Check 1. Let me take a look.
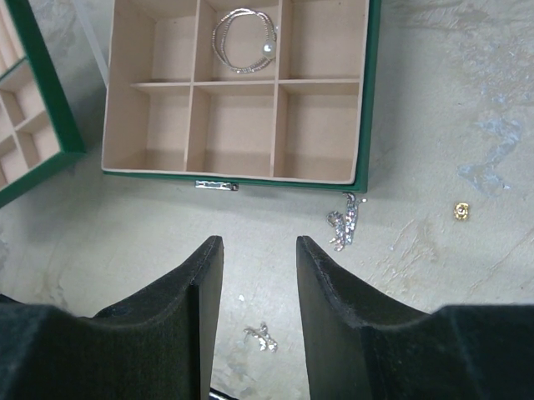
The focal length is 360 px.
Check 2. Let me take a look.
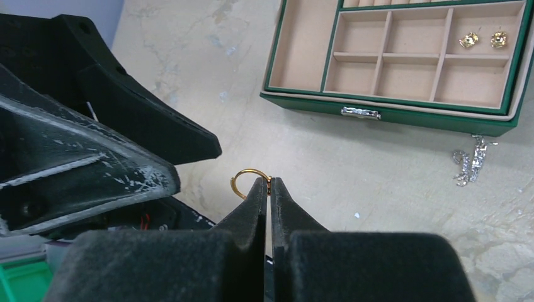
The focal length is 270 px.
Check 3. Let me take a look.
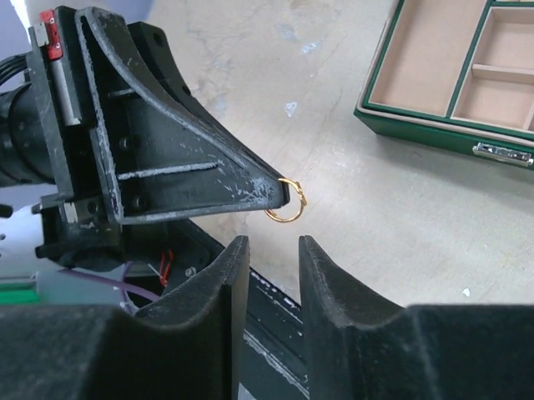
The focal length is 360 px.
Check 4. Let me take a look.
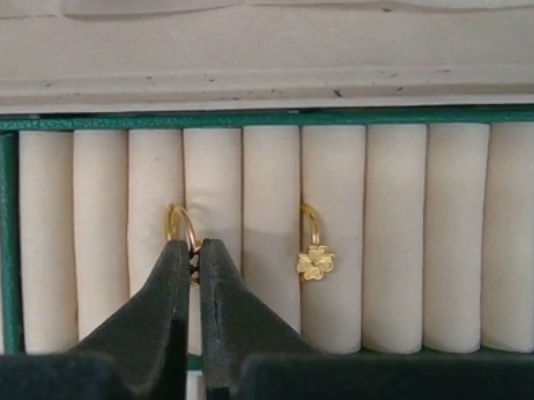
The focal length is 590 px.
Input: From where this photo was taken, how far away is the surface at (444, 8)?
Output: 15.0 centimetres
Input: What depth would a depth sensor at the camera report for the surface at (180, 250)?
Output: 13.3 centimetres
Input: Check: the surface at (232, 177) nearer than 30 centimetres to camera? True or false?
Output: true
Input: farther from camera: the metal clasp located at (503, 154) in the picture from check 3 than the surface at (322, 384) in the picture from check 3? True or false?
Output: true
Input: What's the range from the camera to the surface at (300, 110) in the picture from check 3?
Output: 39.8 centimetres
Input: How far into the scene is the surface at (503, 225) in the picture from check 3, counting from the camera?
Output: 27.7 centimetres
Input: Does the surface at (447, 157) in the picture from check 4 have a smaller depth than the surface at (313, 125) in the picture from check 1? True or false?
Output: true
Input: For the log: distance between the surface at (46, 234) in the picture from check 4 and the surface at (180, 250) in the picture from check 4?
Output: 4.5 centimetres
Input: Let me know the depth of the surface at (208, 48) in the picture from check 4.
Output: 14.7 centimetres
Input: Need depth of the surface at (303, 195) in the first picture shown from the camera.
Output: 32.3 centimetres
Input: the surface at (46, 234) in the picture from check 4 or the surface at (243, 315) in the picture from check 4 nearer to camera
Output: the surface at (243, 315) in the picture from check 4
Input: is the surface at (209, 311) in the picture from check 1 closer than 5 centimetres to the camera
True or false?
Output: false
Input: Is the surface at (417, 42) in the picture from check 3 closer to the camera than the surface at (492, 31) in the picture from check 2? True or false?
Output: false
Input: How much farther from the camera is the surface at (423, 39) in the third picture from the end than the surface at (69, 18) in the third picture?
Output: 8.2 centimetres
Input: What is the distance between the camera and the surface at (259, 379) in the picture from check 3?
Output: 37.4 centimetres
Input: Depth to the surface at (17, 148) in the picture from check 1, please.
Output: 30.7 centimetres
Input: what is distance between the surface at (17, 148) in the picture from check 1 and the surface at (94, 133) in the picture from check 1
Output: 10.6 centimetres
